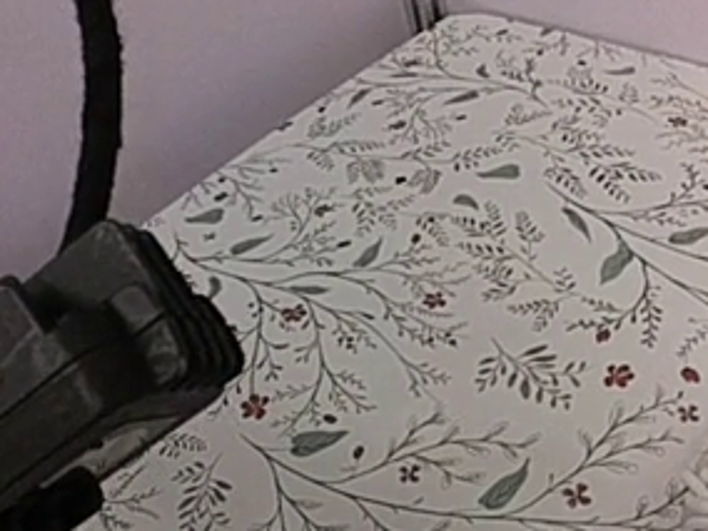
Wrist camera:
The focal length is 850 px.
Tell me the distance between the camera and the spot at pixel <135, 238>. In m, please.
The spot at pixel <135, 238> sits about 0.103 m away.
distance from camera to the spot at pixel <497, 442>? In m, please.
Around 0.427 m.
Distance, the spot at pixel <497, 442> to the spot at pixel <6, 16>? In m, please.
About 0.461 m.
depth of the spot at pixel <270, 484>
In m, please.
0.443 m from the camera.
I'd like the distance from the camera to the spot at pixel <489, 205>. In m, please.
The camera is 0.578 m from the spot at pixel <489, 205>.
